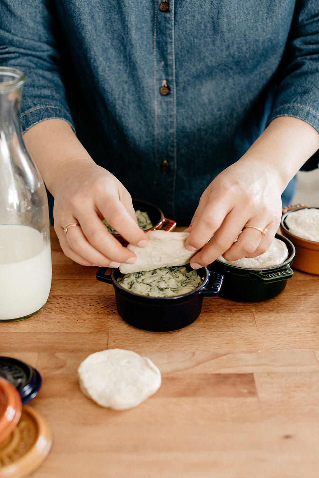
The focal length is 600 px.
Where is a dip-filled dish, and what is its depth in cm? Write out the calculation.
Pixel: (161, 284)
Endpoints: (115, 292), (220, 274)
Size in the image = √((220 − 115)² + (292 − 274)²) = 107 px
Real size ≈ 11.8 cm
Depth = focal length × real size / size in the image = 600 × 11.8 / 107 = 66.2 cm
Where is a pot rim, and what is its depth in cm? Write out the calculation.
Pixel: (167, 298)
Endpoints: (114, 286), (207, 283)
Size in the image = √((207 − 114)² + (286 − 283)²) = 93 px
Real size ≈ 10.1 cm
Depth = focal length × real size / size in the image = 600 × 10.1 / 93 = 65.2 cm
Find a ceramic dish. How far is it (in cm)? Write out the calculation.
Pixel: (162, 306)
Endpoints: (116, 304), (217, 294)
Size in the image = √((217 − 116)² + (304 − 294)²) = 101 px
Real size ≈ 11.0 cm
Depth = focal length × real size / size in the image = 600 × 11.0 / 101 = 65.3 cm
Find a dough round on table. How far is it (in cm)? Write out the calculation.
Pixel: (118, 378)
Endpoints: (78, 375), (160, 382)
Size in the image = √((160 − 78)² + (382 − 375)²) = 82 px
Real size ≈ 8.0 cm
Depth = focal length × real size / size in the image = 600 × 8.0 / 82 = 58.5 cm
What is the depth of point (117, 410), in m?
0.563
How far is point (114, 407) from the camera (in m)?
0.560
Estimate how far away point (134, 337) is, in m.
0.653
